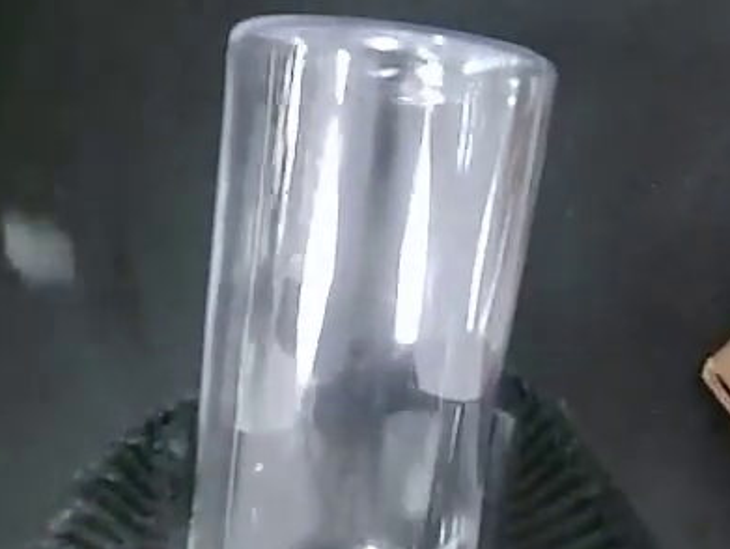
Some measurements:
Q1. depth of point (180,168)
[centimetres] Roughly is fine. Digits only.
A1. 16

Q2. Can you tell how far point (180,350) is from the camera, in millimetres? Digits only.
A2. 173

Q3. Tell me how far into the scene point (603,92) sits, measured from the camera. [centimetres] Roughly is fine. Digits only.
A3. 15

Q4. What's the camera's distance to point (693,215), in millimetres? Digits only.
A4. 160

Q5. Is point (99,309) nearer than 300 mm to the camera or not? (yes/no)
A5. Yes.

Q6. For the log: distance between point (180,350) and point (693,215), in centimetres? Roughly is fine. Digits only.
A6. 10

